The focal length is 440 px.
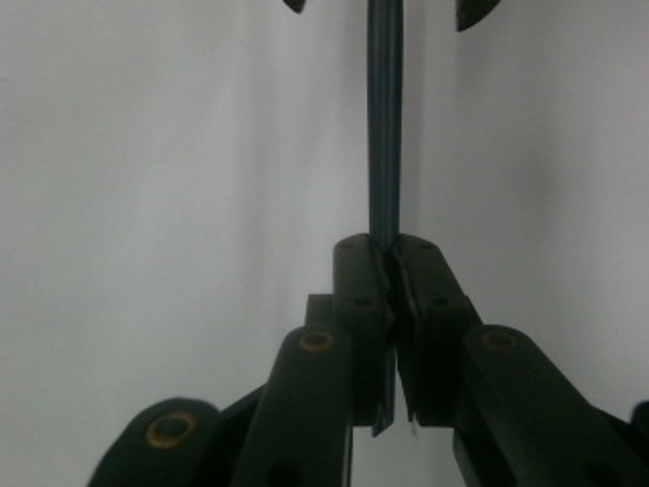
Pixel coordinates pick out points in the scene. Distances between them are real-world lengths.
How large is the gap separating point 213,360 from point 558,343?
11.9 cm

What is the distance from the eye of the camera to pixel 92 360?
0.489ft

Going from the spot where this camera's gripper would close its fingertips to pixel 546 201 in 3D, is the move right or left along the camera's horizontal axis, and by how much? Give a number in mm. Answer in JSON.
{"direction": "right", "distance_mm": 67}

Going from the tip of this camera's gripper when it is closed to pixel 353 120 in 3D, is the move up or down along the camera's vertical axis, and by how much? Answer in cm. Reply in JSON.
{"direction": "up", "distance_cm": 5.3}

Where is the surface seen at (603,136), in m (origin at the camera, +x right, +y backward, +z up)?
(0.105, -0.161, 0.040)

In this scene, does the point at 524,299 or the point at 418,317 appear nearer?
the point at 418,317

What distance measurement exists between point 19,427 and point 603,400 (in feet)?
0.642

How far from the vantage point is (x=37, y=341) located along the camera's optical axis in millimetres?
150

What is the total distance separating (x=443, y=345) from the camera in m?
0.074

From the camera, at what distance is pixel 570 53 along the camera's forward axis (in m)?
0.166

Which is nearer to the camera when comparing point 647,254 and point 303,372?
point 303,372

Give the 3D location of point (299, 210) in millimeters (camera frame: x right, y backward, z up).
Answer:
(-9, -157, 12)

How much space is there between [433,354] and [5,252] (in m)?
0.152

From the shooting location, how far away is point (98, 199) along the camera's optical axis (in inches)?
6.20

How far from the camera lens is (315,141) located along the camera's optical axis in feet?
0.527

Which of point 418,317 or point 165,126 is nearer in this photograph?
point 418,317

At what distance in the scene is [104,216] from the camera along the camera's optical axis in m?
0.156

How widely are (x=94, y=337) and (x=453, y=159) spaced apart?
140mm

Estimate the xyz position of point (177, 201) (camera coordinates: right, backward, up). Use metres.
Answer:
(-0.052, -0.157, 0.015)

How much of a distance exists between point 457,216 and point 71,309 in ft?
0.450

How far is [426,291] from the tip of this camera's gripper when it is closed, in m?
0.034

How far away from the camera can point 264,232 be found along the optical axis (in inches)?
6.13

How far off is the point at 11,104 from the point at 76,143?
0.028m

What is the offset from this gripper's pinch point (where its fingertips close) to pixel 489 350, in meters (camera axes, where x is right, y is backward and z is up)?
(0.011, 0.047, -0.009)

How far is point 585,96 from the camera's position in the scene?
0.163 metres
